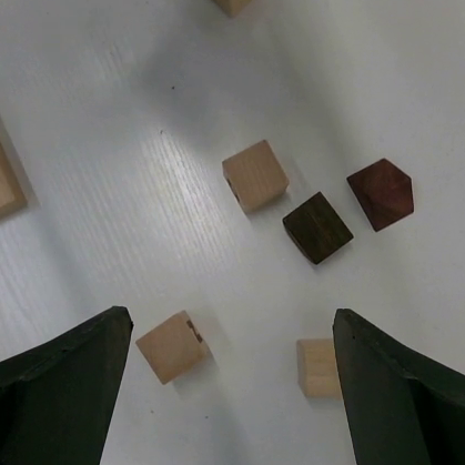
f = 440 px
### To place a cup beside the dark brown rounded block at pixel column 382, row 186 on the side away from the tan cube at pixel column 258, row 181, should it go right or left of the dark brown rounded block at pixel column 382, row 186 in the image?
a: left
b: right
b

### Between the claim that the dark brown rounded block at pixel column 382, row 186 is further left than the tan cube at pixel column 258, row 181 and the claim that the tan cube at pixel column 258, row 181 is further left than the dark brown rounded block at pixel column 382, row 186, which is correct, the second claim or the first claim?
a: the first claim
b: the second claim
b

